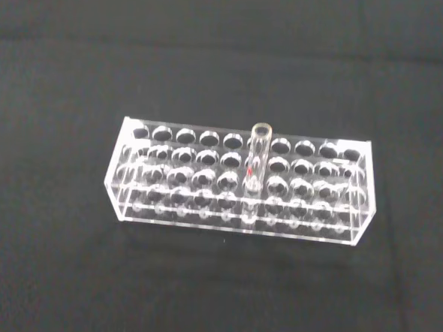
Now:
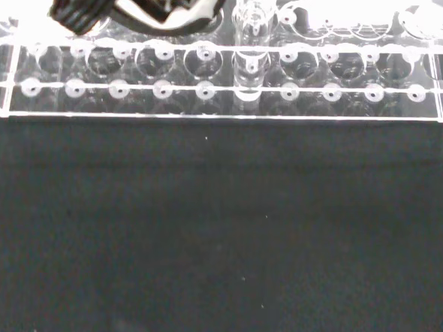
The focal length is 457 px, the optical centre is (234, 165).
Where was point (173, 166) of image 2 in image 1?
[205, 254]
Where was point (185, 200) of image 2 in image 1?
[209, 273]
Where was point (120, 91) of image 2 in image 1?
[182, 212]
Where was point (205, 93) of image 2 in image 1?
[226, 217]
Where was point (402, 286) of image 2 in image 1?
[322, 331]
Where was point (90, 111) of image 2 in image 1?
[166, 220]
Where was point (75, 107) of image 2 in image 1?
[158, 218]
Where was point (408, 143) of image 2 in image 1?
[333, 254]
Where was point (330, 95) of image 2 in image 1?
[293, 224]
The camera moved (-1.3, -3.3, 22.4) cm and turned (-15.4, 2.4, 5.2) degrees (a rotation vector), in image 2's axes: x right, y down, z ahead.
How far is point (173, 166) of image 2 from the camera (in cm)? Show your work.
In image 1: (205, 254)
Lens distortion: small
Without the rotation = (205, 254) rotated by (15.4, -2.4, -5.2) degrees = (189, 133)
Disparity in y = 133 - 166 = -33 px
Pixels from centre = 133 - 165 = -32 px
Depth = (focal length * move down - pixels from centre * move ahead) / disparity = (457 * (-3.3) - (-32) * 22.4) / (-33) = (-1508.1 - (-716.8)) / (-33) = -791.3 / (-33) = 24.0 cm
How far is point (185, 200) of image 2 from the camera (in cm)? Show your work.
In image 1: (209, 273)
Lens distortion: small
Without the rotation = (209, 273) rotated by (15.4, -2.4, -5.2) degrees = (195, 151)
Disparity in y = 151 - 200 = -49 px
Pixels from centre = 151 - 165 = -14 px
Depth = (focal length * move down - pixels from centre * move ahead) / disparity = (457 * (-3.3) - (-14) * 22.4) / (-49) = (-1508.1 - (-313.6)) / (-49) = -1194.5 / (-49) = 24.4 cm
